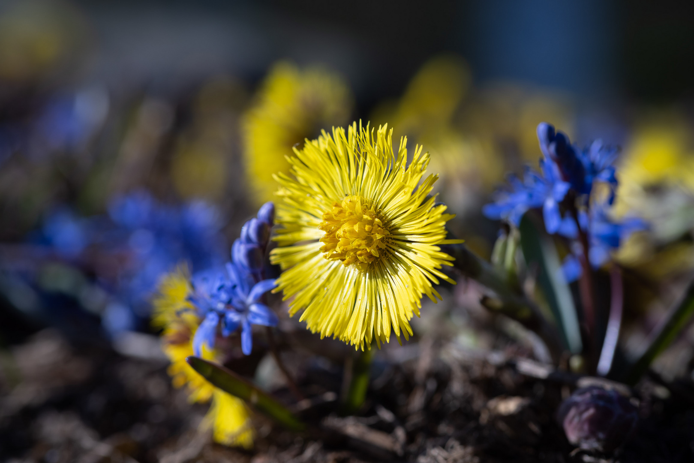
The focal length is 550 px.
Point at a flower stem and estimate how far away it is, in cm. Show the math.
Pixel: (587, 294)
Opposite edges: (573, 202), (593, 372)
Apparent size = √((593 - 573)² + (372 - 202)²) = 171 px
Actual size ≈ 2.6 cm
Distance from the camera = focal length · actual size / apparent size = 550 · 2.6 / 171 = 8.4 cm
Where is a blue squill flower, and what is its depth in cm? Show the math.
Pixel: (236, 287)
Opposite edges: (198, 355), (271, 202)
Apparent size = √((271 - 198)² + (355 - 202)²) = 170 px
Actual size ≈ 2.2 cm
Distance from the camera = focal length · actual size / apparent size = 550 · 2.2 / 170 = 7.1 cm
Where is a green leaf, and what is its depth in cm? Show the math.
Pixel: (551, 280)
Opposite edges: (526, 214), (579, 353)
Apparent size = √((579 - 526)² + (353 - 214)²) = 149 px
Actual size ≈ 2.4 cm
Distance from the camera = focal length · actual size / apparent size = 550 · 2.4 / 149 = 8.9 cm
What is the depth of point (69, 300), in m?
0.130
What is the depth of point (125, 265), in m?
0.127
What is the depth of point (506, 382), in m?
0.086
